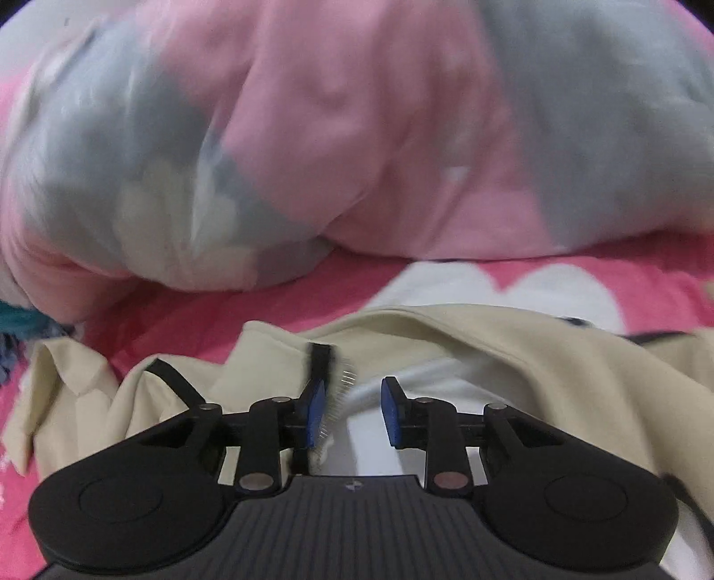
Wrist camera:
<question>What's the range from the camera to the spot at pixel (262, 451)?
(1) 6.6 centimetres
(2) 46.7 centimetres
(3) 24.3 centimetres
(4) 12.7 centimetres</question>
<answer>1</answer>
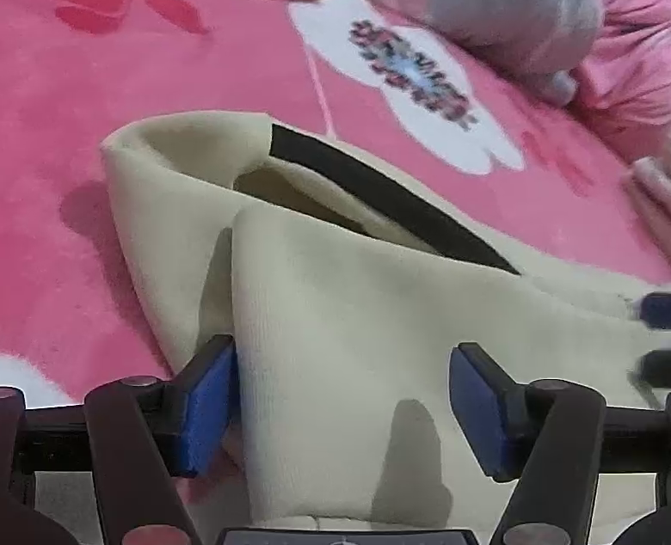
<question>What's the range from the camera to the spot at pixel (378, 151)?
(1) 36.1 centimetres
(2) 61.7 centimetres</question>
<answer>1</answer>
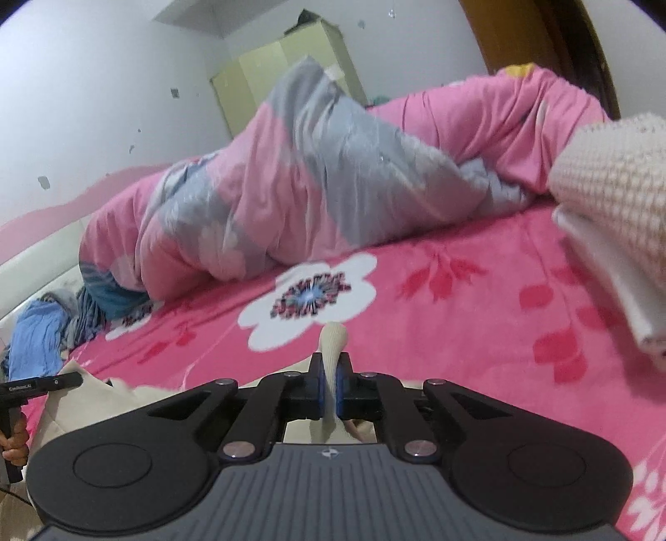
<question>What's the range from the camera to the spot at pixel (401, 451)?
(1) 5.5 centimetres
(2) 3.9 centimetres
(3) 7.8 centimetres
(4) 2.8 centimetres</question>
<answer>1</answer>
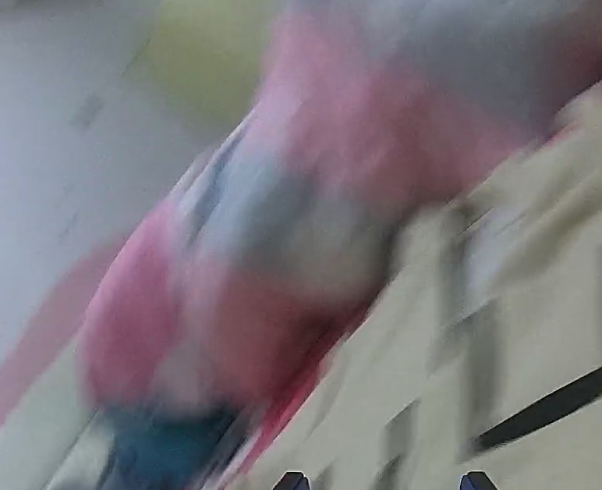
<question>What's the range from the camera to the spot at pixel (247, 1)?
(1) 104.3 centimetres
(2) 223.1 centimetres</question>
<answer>2</answer>
